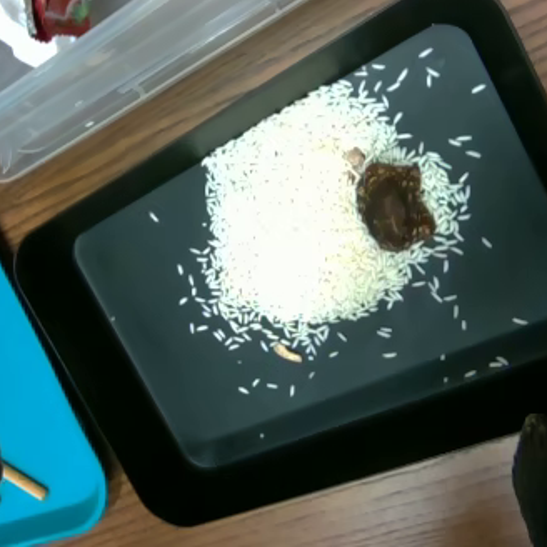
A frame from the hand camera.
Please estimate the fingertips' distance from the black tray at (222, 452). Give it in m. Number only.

0.255

